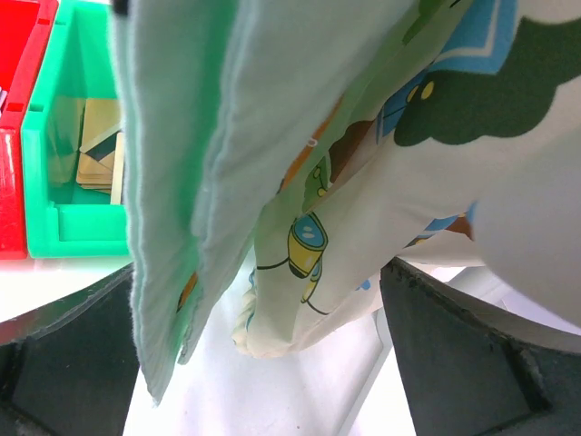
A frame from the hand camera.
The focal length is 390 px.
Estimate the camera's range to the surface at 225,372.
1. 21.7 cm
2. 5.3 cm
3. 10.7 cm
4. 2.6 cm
1
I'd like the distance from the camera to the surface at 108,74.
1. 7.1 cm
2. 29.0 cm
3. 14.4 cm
2
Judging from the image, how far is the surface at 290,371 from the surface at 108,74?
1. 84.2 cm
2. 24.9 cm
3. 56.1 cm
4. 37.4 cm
2
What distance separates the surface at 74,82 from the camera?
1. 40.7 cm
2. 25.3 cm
2
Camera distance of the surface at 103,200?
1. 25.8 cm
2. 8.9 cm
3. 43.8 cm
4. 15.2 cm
1
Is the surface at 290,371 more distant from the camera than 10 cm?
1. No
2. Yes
2
